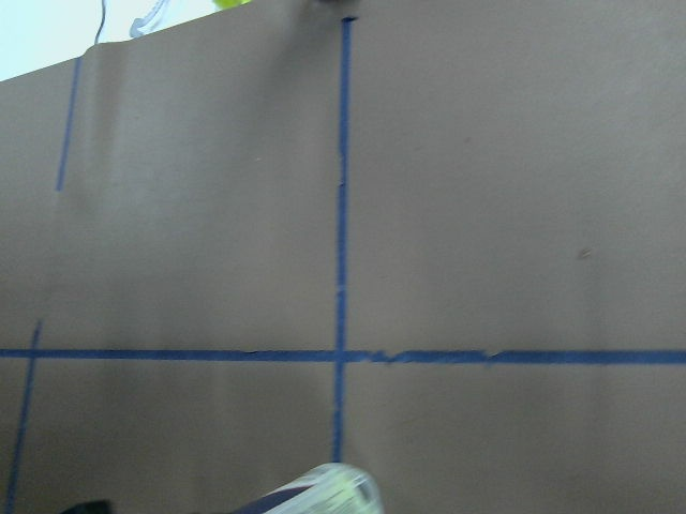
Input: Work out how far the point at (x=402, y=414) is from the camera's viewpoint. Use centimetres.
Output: 41.2 cm
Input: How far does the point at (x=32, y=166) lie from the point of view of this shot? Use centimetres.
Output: 67.2 cm
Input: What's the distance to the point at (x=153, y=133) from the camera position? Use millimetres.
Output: 595 mm
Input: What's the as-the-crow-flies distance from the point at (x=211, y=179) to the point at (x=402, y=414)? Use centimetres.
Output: 32.0 cm
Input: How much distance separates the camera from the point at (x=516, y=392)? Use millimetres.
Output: 382 mm
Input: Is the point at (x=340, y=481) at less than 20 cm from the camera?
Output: nope
